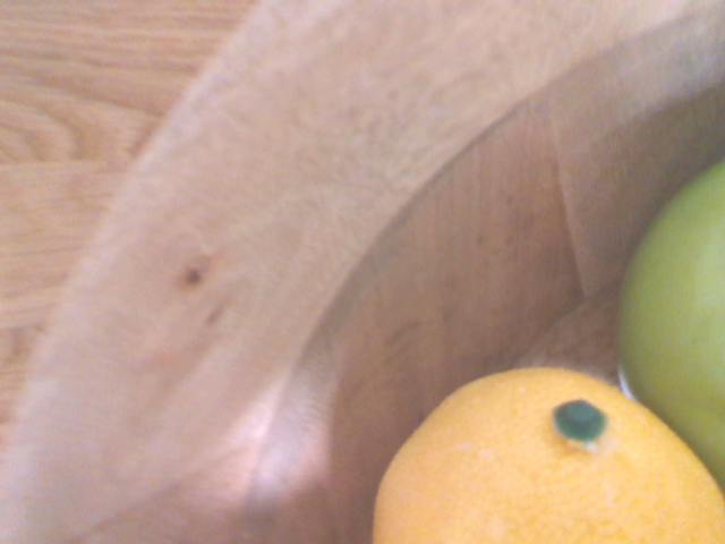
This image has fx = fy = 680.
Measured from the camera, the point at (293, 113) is 21 centimetres away.
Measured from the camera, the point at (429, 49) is 21 centimetres away.
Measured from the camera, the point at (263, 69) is 21 centimetres away.
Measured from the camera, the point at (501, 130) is 21 centimetres away.
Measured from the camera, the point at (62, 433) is 21 centimetres away.
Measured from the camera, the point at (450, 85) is 21 centimetres away.
